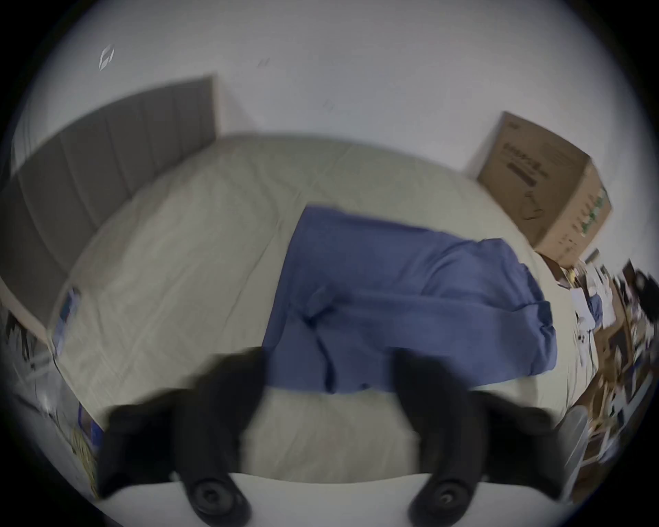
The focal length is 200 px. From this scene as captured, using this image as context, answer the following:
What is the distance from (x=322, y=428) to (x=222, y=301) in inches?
7.95

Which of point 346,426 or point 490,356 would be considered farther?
point 490,356

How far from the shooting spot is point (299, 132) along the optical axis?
0.84 meters

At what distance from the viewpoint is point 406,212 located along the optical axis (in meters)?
0.45

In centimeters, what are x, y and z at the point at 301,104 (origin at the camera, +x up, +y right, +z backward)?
(76.9, -13.6, -72.9)

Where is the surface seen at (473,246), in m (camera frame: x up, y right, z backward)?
(0.043, 0.349, -0.391)

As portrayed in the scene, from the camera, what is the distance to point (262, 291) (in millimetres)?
259

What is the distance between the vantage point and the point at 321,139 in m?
0.80

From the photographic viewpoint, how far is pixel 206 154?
611mm

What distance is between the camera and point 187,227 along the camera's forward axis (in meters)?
0.33

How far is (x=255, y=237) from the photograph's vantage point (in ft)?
1.06

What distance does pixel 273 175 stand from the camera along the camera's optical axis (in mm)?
487

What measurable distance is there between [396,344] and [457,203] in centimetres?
56.3

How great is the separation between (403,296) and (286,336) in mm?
172

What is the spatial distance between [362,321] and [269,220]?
25.2 cm

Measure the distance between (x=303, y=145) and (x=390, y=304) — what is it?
0.73 m

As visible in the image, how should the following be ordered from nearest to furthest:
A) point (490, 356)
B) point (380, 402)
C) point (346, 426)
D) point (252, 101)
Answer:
point (346, 426) < point (380, 402) < point (490, 356) < point (252, 101)

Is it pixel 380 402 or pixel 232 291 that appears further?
pixel 232 291

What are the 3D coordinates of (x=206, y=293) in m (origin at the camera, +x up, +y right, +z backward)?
(-0.042, -0.176, -0.243)

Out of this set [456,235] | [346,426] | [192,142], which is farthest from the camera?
[192,142]

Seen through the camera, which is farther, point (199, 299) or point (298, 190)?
point (298, 190)

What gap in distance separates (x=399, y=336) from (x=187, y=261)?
0.35 metres

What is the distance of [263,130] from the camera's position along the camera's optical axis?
0.83m
